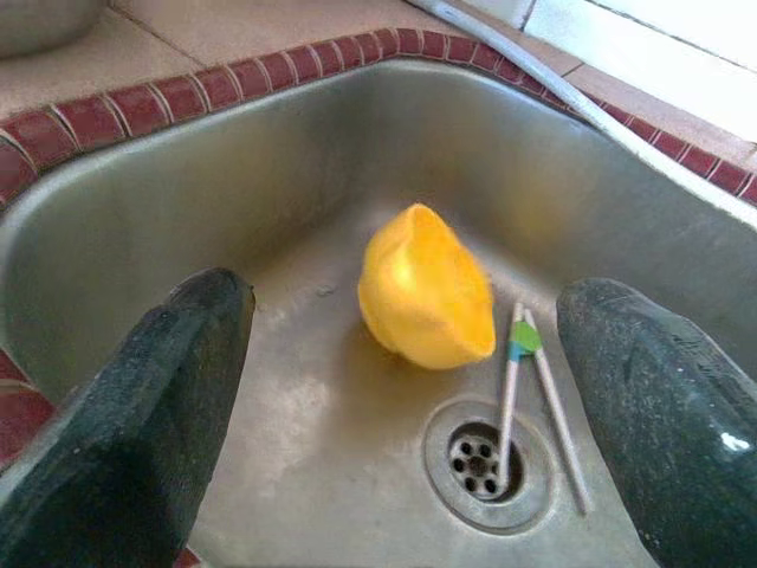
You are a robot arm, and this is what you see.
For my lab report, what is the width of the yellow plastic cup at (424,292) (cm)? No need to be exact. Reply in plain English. The yellow plastic cup at (424,292) is roughly 10 centimetres across.
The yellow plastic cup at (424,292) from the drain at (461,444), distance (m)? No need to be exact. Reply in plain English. The straight-line distance between the yellow plastic cup at (424,292) and the drain at (461,444) is 0.11 metres.
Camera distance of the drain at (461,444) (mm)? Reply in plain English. From the lens, the drain at (461,444) is about 308 millimetres away.
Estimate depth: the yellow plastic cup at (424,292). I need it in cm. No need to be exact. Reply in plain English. In camera coordinates, the yellow plastic cup at (424,292) has a depth of 27 centimetres.
